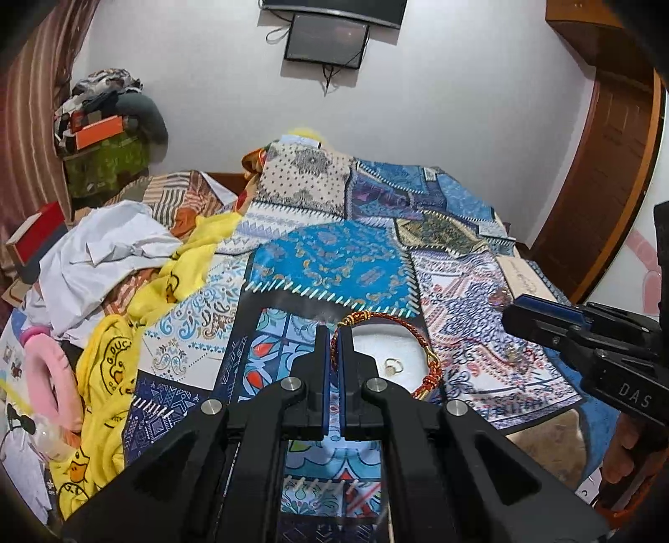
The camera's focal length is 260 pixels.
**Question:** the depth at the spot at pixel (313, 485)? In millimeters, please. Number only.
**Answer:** 141

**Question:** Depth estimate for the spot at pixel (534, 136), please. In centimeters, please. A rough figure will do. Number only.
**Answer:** 130

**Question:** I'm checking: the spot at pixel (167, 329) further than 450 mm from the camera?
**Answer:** nope

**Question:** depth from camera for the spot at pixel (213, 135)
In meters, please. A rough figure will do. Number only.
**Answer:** 1.26

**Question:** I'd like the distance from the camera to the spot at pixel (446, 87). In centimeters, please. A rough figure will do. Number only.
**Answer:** 114

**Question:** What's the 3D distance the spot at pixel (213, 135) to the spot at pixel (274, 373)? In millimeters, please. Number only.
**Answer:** 1531

